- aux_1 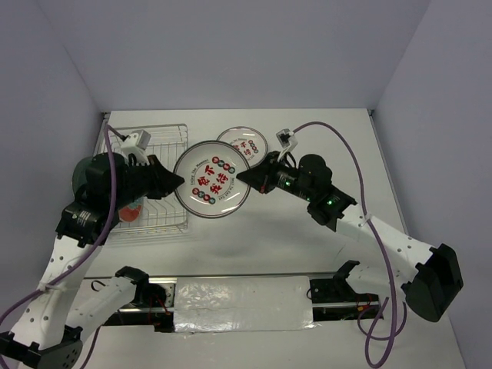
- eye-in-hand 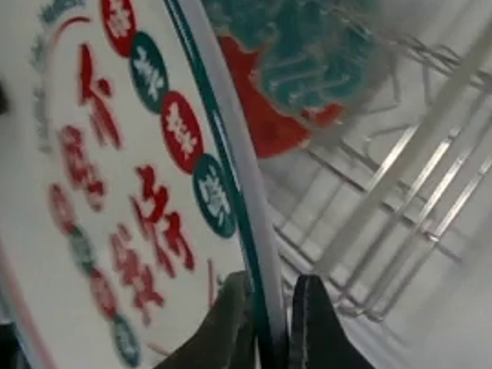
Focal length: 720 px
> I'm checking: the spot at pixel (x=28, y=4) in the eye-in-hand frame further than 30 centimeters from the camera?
nope
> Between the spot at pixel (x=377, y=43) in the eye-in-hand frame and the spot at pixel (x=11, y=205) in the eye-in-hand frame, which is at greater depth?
The spot at pixel (x=377, y=43) in the eye-in-hand frame, by depth.
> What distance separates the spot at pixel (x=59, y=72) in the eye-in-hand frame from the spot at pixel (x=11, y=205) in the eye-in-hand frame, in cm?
approx 7.0 centimeters
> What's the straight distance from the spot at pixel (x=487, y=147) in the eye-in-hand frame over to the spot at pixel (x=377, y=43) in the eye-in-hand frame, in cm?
It comes to 13.1 centimeters.
